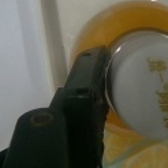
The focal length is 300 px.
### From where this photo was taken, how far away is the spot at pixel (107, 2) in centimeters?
27.2

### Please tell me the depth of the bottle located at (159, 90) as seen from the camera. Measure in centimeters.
8.6

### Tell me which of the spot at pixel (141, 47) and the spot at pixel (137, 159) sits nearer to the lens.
spot at pixel (141, 47)

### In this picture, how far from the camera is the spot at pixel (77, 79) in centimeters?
8.5

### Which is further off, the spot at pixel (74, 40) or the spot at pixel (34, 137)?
spot at pixel (74, 40)

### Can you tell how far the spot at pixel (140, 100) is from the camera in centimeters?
8.8

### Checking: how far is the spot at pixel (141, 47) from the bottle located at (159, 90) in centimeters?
1.4

